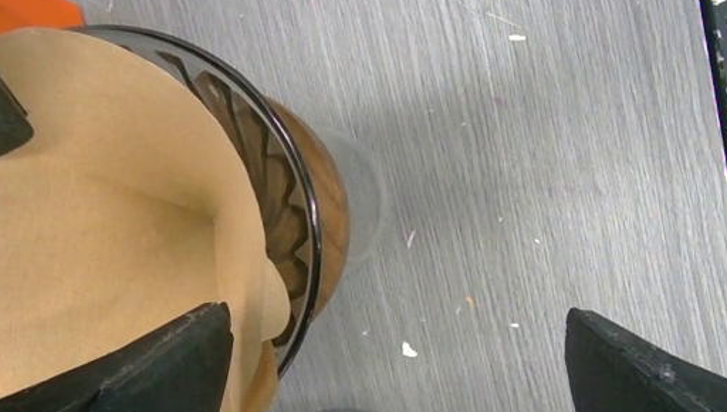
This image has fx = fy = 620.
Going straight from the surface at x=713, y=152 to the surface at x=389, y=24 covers 7.5 in.
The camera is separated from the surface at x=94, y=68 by 5.8 in.
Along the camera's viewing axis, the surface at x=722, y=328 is 12.7 in out.
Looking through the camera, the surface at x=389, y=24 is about 13.6 in away.
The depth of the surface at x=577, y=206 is 13.1 in.
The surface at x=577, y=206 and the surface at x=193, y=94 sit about 9.8 in from each other.
